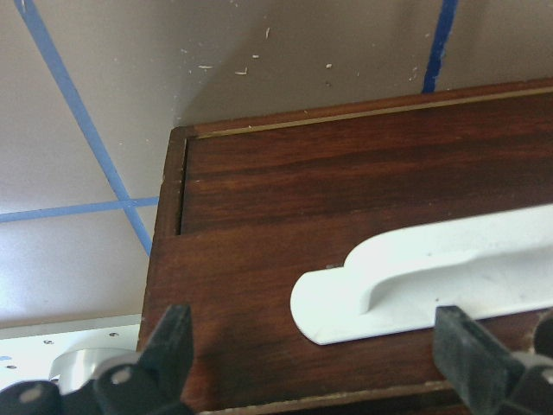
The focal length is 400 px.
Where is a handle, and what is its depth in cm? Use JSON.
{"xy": [433, 277], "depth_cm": 15.5}
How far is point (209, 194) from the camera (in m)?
0.239
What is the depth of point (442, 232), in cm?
15.5
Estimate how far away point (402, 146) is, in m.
0.252
